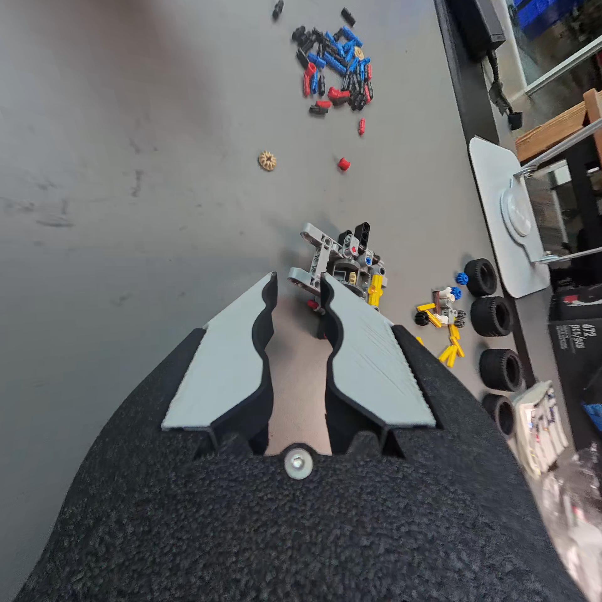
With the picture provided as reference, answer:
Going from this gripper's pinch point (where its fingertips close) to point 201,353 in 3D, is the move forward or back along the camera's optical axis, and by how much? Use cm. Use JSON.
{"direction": "back", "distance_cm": 7.0}

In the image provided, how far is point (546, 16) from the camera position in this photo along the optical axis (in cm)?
301.0

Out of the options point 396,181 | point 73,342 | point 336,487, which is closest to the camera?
point 336,487

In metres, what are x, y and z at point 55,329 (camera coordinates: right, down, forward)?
(-0.107, 0.013, 0.111)

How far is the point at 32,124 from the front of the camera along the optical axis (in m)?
0.117

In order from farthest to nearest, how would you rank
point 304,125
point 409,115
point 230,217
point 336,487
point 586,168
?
point 586,168, point 409,115, point 304,125, point 230,217, point 336,487

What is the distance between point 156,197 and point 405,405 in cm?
15.4

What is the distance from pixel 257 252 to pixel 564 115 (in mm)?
2686

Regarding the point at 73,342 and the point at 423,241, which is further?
the point at 423,241

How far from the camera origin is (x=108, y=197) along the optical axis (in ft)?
0.419

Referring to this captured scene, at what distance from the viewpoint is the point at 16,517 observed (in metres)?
0.097

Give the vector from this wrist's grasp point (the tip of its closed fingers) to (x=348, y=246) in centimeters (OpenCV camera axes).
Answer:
(3.2, -2.2, 1.6)

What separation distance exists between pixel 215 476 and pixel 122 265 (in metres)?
0.118

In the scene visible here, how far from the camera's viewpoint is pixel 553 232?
2626mm

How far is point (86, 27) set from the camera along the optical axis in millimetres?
133

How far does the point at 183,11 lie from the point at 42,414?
24.2 cm

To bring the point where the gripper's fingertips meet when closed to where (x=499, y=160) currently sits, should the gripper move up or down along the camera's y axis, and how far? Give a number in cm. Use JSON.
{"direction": "up", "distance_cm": 19.7}

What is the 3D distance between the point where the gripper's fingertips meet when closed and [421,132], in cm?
26.0

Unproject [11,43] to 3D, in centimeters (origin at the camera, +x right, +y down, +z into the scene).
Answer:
(-13.4, -11.9, 11.7)

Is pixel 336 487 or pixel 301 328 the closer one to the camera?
pixel 336 487

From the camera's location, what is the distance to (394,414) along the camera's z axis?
2.56 inches

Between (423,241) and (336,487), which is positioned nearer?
(336,487)

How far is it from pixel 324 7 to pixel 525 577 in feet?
1.210

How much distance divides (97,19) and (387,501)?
245 mm

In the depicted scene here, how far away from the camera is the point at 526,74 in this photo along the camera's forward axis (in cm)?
291.9

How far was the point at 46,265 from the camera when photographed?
11.2 centimetres

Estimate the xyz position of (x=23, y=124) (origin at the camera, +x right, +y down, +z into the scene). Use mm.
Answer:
(-126, -81, 115)
